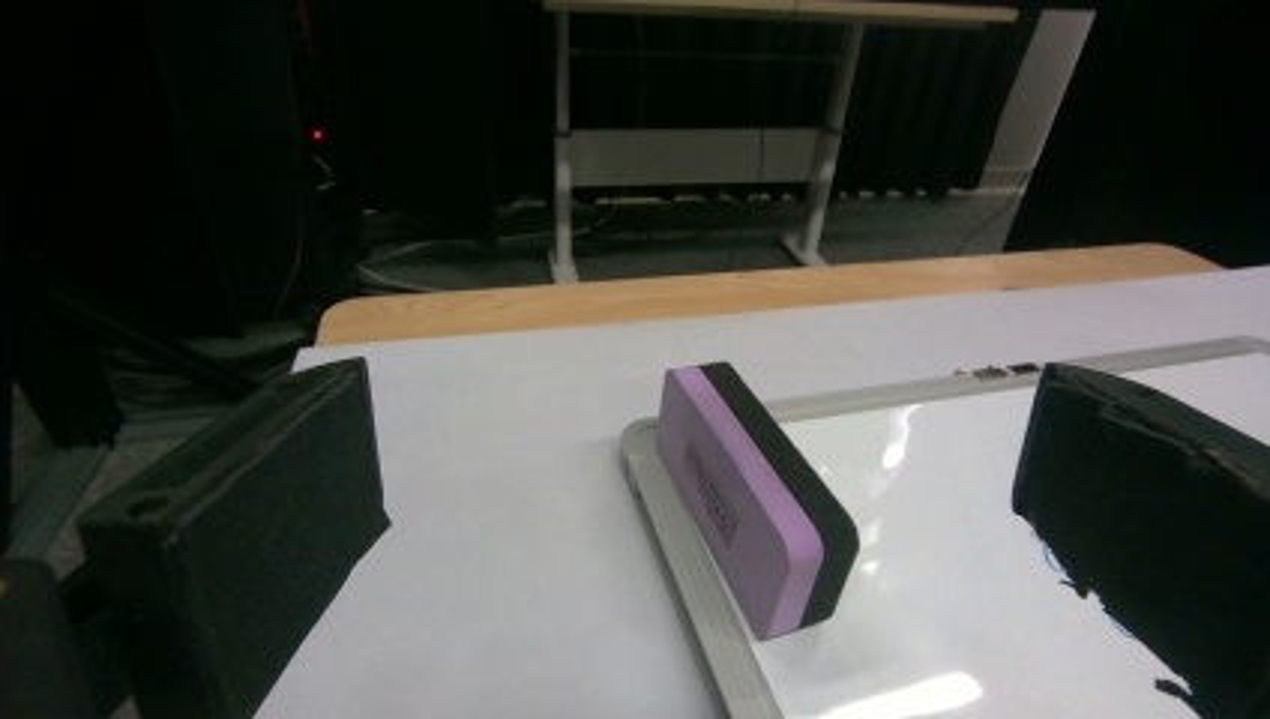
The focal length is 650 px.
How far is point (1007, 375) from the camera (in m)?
0.377
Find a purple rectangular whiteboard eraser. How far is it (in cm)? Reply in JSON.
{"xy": [774, 522], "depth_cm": 21.1}
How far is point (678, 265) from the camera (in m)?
1.945
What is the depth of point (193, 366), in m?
1.194
